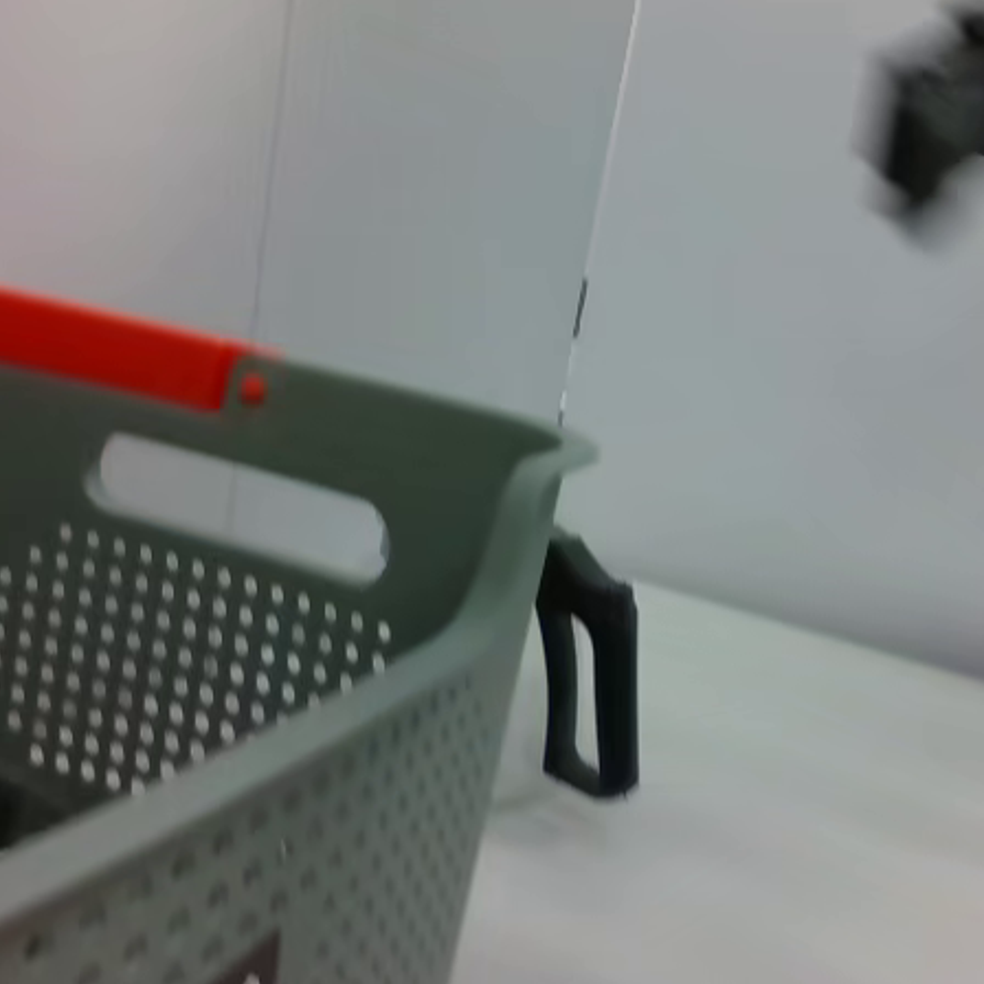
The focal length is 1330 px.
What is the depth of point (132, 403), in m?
0.431
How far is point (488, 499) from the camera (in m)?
0.379
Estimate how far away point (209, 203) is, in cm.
58.5
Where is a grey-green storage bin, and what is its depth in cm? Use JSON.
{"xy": [200, 776], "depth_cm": 20.6}
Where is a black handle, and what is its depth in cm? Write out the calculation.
Position in the image: (580, 591)
Opposite edges: (585, 545), (589, 795)
Size in the image = √((589 − 585)² + (795 − 545)²) = 250 px
Real size ≈ 10.5 cm
Distance from the camera = focal length × real size ÷ size in the image = 1330 × 10.5 ÷ 250 = 55.9 cm
